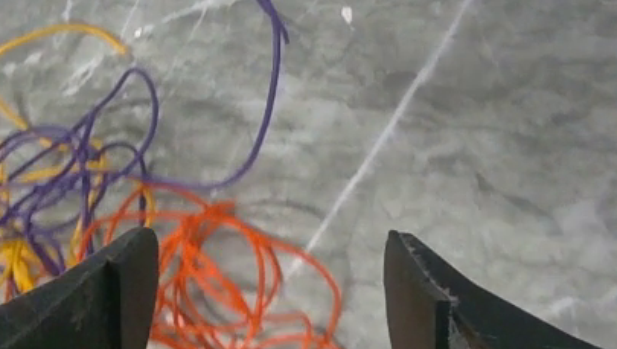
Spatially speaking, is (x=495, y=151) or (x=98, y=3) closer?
(x=495, y=151)

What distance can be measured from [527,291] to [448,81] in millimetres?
77

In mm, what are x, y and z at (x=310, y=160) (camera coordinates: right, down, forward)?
(0, -5, 239)

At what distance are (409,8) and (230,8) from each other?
0.211ft

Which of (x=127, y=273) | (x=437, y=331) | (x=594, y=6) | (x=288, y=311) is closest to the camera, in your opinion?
(x=437, y=331)

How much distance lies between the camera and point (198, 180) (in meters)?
0.25

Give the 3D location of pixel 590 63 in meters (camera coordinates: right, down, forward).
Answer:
(0.093, -0.037, 0.218)

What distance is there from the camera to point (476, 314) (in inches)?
3.67

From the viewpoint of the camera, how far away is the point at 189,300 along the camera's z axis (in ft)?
0.82

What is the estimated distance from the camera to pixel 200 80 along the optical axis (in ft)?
0.80

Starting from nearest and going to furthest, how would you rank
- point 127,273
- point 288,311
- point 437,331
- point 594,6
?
point 437,331 < point 127,273 < point 594,6 < point 288,311

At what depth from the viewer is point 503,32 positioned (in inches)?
8.76

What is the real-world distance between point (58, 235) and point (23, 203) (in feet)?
0.07

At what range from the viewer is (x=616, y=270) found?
0.726ft

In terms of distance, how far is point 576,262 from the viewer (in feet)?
0.73

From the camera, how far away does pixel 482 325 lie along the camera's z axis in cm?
8.9

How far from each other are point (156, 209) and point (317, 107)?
0.240ft

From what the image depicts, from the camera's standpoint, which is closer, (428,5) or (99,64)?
(428,5)

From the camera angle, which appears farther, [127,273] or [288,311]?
[288,311]

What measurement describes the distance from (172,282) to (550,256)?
0.448ft

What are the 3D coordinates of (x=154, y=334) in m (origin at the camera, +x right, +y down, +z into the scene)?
(-0.059, 0.061, 0.254)

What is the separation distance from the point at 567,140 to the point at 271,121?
4.00 inches

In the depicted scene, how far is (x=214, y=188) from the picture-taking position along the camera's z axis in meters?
0.25
